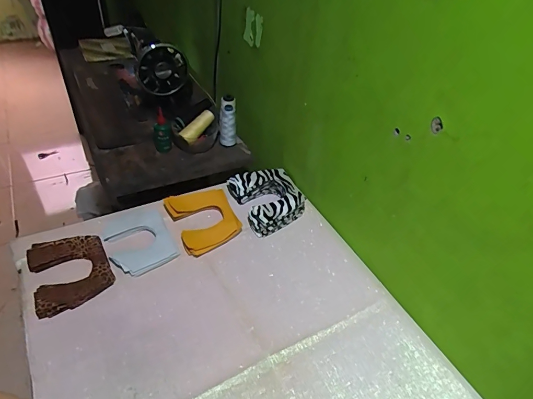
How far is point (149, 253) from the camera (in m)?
0.73
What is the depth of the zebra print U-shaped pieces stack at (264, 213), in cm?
85.0
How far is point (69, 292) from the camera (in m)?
0.68
